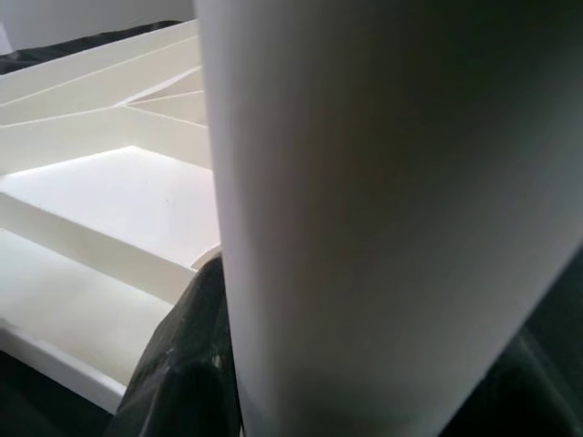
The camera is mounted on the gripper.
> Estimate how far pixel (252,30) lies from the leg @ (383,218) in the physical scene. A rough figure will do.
Measured point to point, the leg @ (383,218) and pixel (252,30) are 0.03 m apart.
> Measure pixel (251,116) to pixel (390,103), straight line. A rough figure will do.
The straight-line distance between pixel (251,116) and pixel (390,103) is 0.02 m.
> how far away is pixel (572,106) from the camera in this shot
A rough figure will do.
In camera coordinates, pixel (572,106) has a depth of 0.04 m.
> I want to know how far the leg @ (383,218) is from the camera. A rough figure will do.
The camera is separated from the leg @ (383,218) by 0.05 m.
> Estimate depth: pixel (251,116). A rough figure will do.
Pixel (251,116) sits 0.05 m from the camera.
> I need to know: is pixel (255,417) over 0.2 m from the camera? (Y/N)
N
